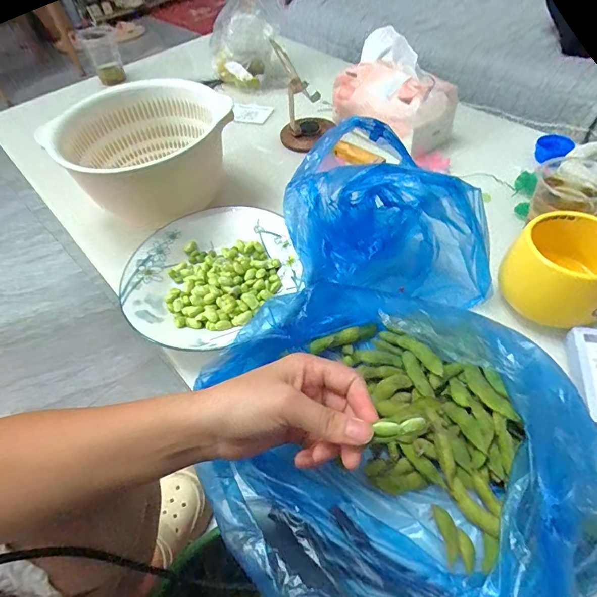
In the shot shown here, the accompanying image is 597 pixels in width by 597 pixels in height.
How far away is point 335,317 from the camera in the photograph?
375mm

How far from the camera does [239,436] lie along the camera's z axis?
248 mm

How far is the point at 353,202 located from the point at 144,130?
1.152ft

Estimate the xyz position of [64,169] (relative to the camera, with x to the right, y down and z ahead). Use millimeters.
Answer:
(-235, -130, 397)

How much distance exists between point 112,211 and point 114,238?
7.4 cm

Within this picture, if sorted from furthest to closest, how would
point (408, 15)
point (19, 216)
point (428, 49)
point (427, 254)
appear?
point (19, 216)
point (408, 15)
point (428, 49)
point (427, 254)

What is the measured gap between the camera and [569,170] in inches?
17.85

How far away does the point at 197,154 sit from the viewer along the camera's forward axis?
41.7 centimetres

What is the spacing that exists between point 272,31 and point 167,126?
313 millimetres

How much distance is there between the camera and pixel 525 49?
84.3 centimetres

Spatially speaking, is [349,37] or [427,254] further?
[349,37]

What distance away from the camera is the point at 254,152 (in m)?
0.742

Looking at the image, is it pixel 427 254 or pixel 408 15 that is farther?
pixel 408 15

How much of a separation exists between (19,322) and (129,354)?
12.20 inches

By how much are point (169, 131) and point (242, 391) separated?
415 millimetres

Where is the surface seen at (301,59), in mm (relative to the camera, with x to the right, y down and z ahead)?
(5, -422, 697)

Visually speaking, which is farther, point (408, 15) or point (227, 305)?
point (408, 15)

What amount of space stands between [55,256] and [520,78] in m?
1.185

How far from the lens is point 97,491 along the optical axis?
26.3 centimetres

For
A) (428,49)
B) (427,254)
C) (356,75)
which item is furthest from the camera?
(428,49)

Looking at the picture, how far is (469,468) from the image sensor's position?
0.288 metres

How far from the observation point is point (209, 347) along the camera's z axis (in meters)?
0.352

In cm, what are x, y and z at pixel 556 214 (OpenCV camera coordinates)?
(23.6, -7.7, 36.2)
